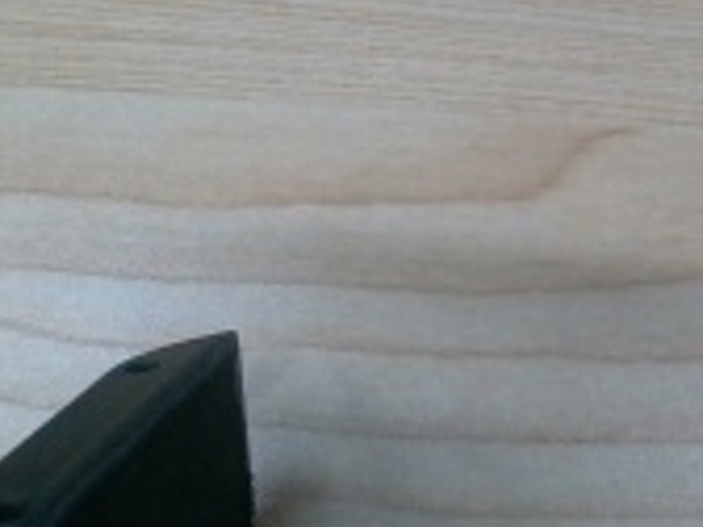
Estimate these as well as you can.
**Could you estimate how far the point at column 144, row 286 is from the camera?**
approx. 12.3 cm

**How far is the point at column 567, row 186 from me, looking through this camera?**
approx. 12.1 cm

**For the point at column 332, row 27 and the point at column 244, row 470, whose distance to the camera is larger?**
the point at column 332, row 27

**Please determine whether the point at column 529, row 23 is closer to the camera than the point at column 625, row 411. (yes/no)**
no

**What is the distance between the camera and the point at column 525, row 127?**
approx. 12.7 cm

